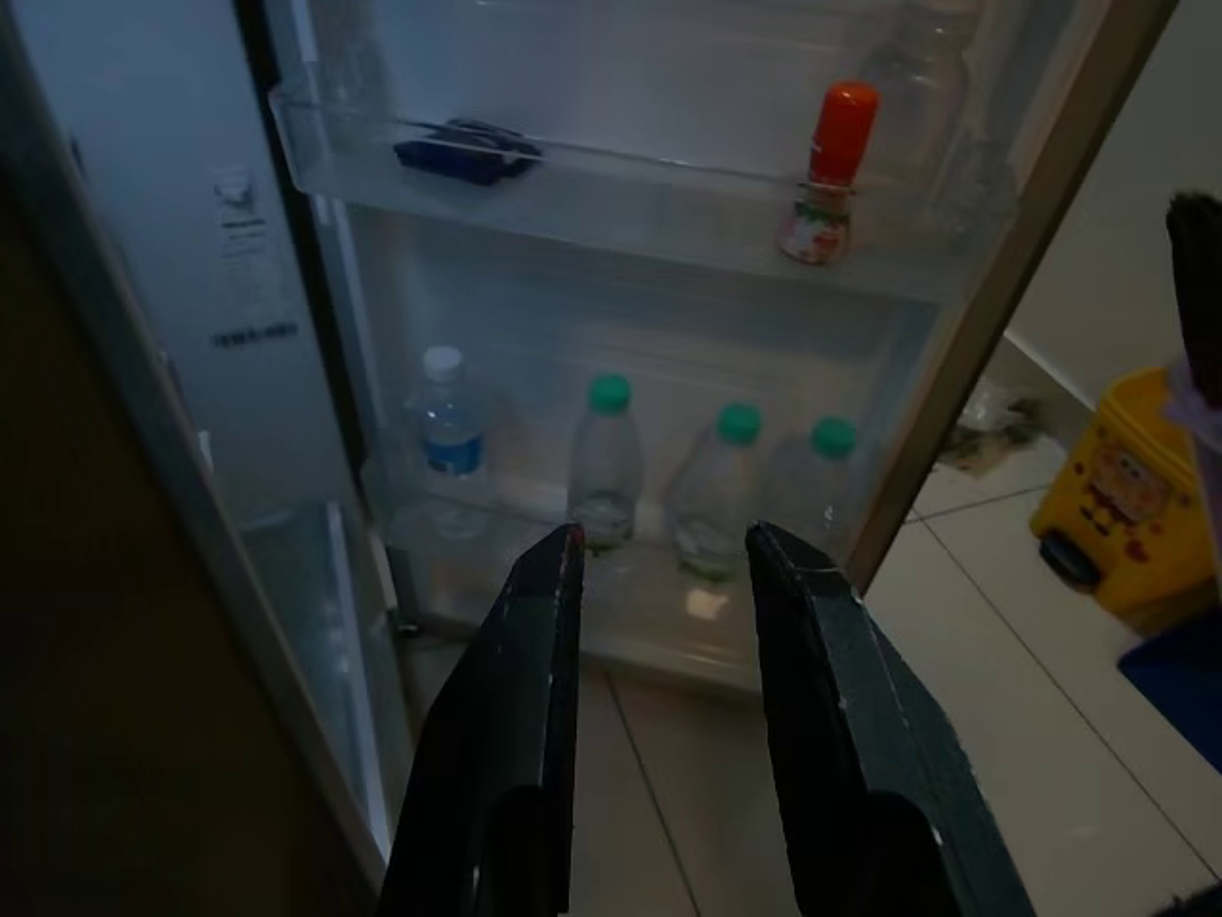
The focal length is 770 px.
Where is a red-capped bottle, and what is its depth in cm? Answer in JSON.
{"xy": [816, 224], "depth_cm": 38.0}
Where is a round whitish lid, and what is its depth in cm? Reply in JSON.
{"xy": [443, 362], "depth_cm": 51.6}
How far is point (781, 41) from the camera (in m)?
0.391
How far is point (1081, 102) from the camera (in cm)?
37.4
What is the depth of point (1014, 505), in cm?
107.6
